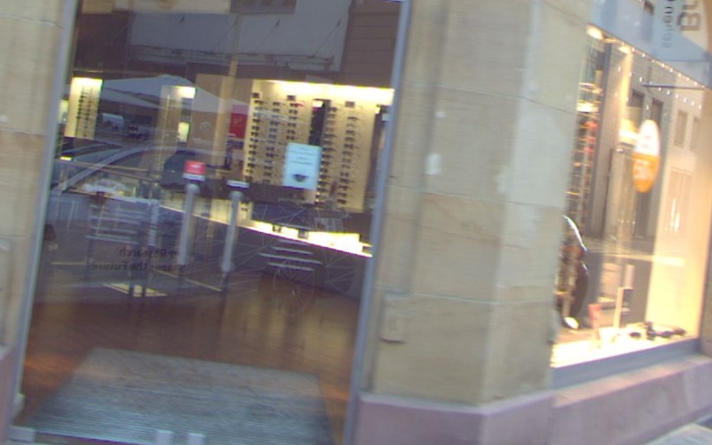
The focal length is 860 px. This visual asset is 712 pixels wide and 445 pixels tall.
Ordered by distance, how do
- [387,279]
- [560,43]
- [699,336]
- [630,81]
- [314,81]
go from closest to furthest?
[560,43], [630,81], [699,336], [387,279], [314,81]

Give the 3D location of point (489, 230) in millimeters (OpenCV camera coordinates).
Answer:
(588, 32, 3802)

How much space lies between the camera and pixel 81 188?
12.1 feet

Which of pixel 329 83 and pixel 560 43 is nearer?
pixel 560 43

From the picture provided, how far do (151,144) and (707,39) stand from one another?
12.0 m

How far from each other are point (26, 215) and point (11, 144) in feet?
0.97

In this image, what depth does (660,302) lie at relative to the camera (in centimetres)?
726

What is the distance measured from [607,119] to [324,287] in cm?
452

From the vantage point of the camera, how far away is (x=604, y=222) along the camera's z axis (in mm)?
5883

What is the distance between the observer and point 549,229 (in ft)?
13.5

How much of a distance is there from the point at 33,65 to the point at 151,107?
1373cm

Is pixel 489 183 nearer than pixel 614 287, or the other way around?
pixel 489 183

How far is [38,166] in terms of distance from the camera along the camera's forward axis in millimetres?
3659

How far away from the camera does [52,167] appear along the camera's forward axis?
3.76 m

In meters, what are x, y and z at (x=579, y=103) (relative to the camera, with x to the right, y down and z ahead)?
(1.11, -0.57, 4.23)

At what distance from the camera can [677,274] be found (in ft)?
23.5

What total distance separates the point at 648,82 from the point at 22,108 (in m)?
5.59

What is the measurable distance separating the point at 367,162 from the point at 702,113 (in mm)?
3792

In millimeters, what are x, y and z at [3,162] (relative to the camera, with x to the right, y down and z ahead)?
(-1462, -243, 3583)

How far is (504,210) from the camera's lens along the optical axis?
12.5ft

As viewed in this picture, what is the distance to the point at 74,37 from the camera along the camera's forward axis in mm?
3769

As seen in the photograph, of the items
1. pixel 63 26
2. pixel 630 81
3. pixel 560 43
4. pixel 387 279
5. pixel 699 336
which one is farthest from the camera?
pixel 387 279
